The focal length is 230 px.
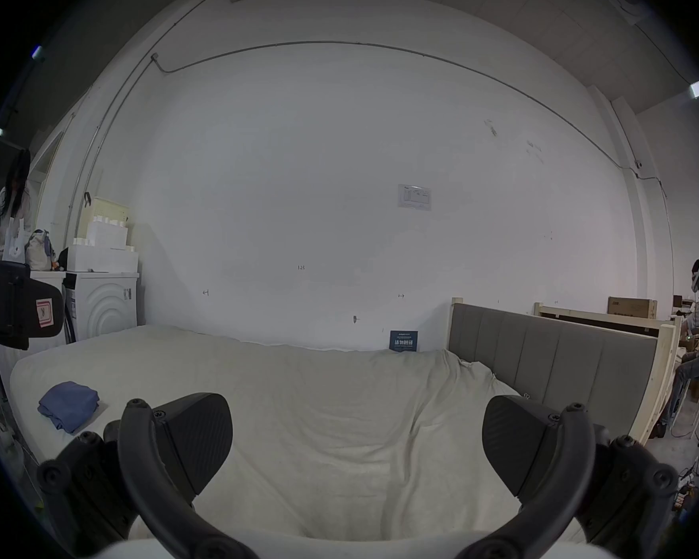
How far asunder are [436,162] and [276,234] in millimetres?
1172

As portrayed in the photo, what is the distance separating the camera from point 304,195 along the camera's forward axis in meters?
1.322

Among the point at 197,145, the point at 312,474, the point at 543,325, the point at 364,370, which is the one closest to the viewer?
the point at 312,474

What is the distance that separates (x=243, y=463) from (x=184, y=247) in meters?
1.449

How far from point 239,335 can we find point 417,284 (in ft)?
3.800

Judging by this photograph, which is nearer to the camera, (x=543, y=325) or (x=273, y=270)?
(x=543, y=325)

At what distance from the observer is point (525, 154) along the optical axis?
1.397 meters

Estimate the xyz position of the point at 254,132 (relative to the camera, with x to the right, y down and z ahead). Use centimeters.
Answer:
(-69.0, -105.5, 131.1)

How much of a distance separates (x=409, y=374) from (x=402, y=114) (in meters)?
1.696

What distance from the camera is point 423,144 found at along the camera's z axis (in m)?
1.354

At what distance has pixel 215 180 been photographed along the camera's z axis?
4.255 feet

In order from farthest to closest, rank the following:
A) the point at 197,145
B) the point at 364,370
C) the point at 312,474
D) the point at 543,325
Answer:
the point at 197,145 → the point at 364,370 → the point at 543,325 → the point at 312,474

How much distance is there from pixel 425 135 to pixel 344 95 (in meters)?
0.677

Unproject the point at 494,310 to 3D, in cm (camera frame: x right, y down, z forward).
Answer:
(62.7, 13.1, 83.9)

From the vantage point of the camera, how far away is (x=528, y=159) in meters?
1.397

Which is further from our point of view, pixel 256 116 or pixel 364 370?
pixel 256 116

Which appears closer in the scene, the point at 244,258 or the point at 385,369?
the point at 385,369

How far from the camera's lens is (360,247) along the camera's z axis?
133.1cm

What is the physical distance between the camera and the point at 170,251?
127.7 cm

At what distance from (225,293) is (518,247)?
208.3 cm

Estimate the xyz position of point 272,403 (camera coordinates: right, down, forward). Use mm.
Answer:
(-232, 367, 582)

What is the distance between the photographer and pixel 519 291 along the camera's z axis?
1374 mm

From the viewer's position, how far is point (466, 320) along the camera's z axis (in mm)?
1062
